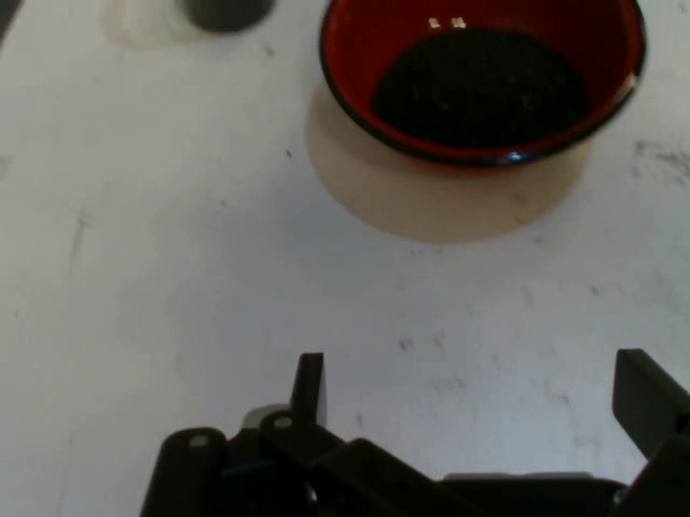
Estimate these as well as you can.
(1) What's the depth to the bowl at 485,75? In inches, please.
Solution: 14.5 inches
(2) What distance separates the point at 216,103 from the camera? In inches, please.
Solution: 15.4 inches
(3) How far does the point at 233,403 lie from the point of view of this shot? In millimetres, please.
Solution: 307 millimetres
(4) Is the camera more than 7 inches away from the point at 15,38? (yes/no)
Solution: Yes
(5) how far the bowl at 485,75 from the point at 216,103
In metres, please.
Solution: 0.158 metres
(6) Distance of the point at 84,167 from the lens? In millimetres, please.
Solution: 379 millimetres
